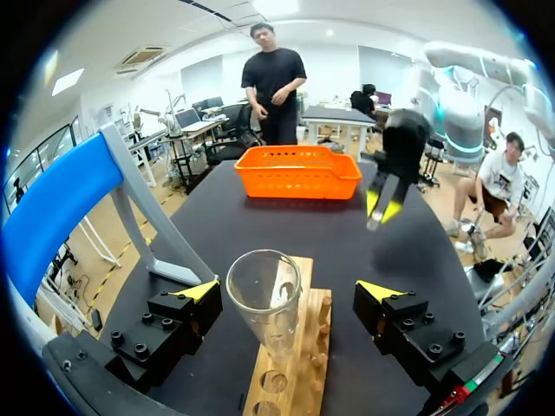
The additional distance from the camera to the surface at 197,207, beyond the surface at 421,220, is 83 mm.
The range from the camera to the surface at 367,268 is 279 mm.
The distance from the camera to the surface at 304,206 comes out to 417 mm.
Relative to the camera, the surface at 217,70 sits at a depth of 3828 mm.
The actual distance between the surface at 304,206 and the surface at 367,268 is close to 199 mm.
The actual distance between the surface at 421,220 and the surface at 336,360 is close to 365 mm.
